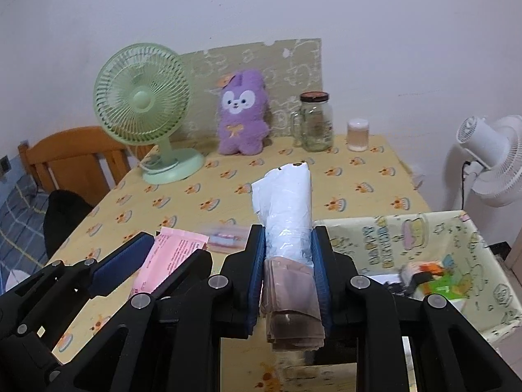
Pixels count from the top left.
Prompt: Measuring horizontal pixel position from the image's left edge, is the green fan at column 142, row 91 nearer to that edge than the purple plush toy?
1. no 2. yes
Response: 2. yes

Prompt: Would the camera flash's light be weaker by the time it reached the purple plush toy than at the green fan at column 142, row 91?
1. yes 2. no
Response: 1. yes

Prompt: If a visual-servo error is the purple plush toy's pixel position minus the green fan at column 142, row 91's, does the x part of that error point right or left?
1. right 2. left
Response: 1. right

